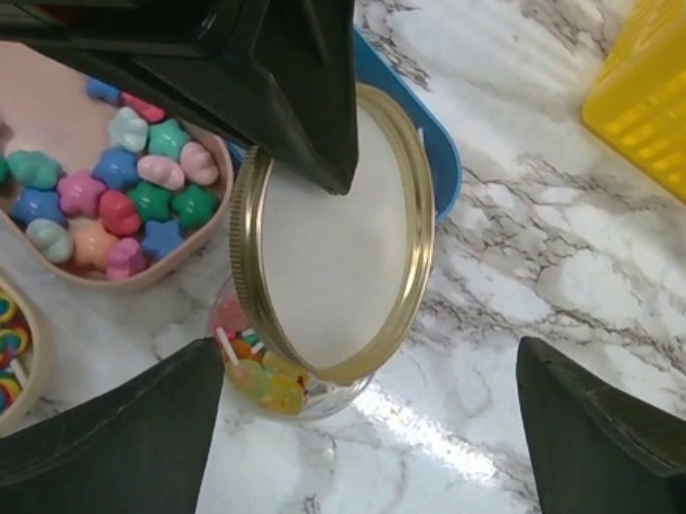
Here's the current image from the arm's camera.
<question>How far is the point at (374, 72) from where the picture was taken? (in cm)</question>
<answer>It's about 35.3cm away.</answer>
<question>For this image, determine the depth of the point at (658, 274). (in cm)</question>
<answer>It's about 41.2cm away.</answer>
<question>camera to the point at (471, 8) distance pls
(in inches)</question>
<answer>Roughly 16.4in from the viewpoint.</answer>
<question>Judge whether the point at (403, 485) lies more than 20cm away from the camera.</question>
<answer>yep</answer>
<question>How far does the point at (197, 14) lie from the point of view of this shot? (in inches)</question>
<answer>The point at (197, 14) sits about 3.8in away.</answer>
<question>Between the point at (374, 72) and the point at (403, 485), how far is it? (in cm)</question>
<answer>roughly 23.5cm</answer>
